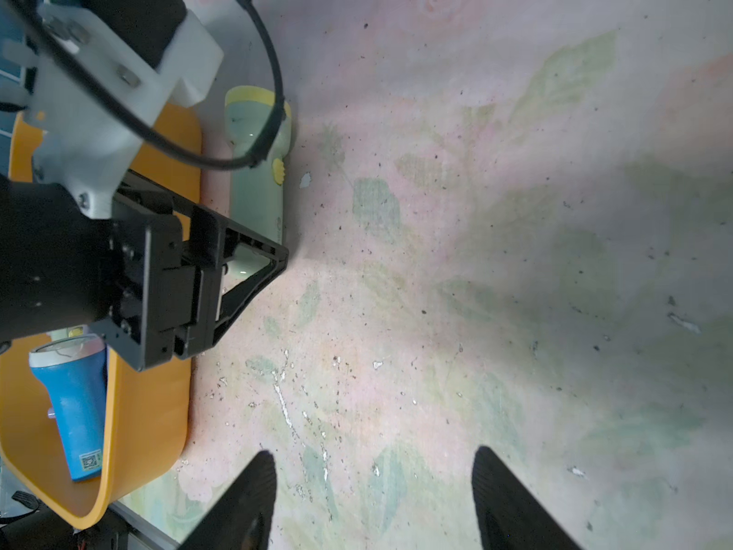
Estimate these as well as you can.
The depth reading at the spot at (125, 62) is 4 inches.
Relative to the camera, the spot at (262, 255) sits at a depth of 8 inches.
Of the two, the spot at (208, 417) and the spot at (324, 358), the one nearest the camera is the spot at (324, 358).
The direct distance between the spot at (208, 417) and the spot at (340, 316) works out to 6 inches.
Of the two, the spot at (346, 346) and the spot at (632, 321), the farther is the spot at (346, 346).
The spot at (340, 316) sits 9 inches from the camera.
